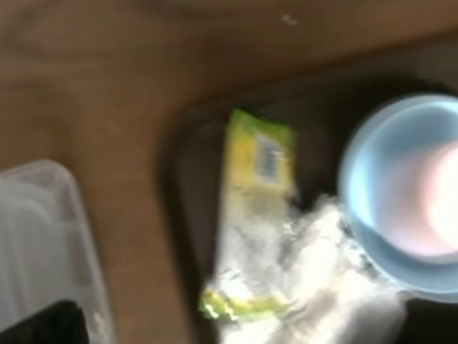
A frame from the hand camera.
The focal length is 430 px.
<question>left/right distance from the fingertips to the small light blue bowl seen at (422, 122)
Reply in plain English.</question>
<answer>Centering the tool tip on the small light blue bowl seen at (422, 122) calls for a sideways translation of 87 millimeters to the right.</answer>
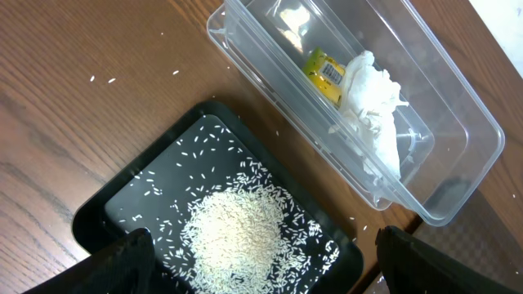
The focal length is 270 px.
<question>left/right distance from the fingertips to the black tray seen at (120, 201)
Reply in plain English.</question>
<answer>Centering the tool tip on the black tray seen at (120, 201) calls for a sideways translation of 152 millimeters to the left.</answer>
